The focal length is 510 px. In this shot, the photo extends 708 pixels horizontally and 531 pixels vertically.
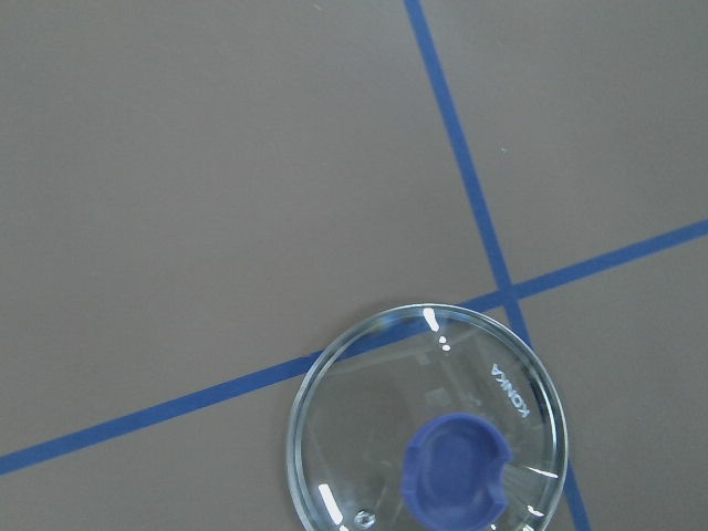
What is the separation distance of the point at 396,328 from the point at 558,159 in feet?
0.498

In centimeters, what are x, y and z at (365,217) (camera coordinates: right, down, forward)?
(0.7, -3.1, 31.5)

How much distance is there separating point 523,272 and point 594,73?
141 mm

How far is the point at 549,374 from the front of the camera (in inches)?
12.89

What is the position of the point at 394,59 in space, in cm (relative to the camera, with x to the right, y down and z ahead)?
(2.5, -13.0, 31.9)

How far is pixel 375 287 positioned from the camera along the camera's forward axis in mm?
315

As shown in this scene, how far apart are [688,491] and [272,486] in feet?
0.893

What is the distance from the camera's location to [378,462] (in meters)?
0.311

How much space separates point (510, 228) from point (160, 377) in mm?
231

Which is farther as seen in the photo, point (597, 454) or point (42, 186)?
point (597, 454)

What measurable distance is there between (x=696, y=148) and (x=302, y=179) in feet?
0.876

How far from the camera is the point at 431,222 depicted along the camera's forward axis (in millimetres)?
321

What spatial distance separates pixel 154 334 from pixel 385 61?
21.5 centimetres

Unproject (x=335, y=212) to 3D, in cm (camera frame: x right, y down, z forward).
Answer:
(-1.1, -3.3, 31.3)

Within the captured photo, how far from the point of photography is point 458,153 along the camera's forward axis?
324mm

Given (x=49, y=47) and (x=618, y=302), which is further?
(x=618, y=302)

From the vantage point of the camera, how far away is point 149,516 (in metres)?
0.293

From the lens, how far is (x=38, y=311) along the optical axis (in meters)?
0.288

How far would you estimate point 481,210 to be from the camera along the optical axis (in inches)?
12.80

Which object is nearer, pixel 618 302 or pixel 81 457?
pixel 81 457

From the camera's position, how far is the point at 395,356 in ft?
1.031
